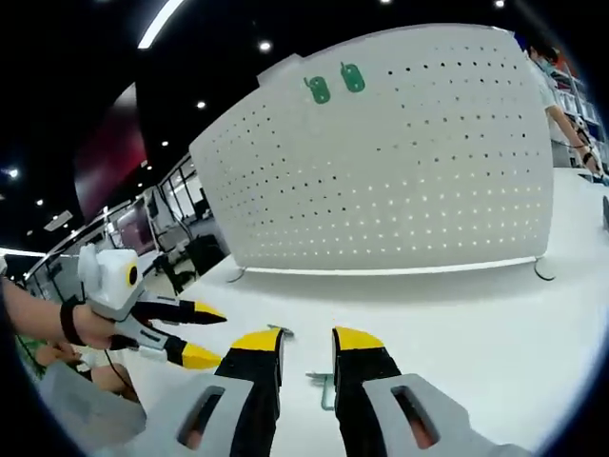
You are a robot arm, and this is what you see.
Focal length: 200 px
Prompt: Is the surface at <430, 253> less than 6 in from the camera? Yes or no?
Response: No.

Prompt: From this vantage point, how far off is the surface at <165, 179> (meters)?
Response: Approx. 5.137 m.

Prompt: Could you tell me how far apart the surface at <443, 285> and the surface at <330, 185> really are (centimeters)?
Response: Approx. 23.5 cm.

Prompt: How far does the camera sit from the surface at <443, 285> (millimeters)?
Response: Approx. 247 mm.

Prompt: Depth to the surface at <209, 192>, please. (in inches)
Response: Approx. 17.8 in.

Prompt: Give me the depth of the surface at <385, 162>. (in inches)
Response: Approx. 9.7 in.

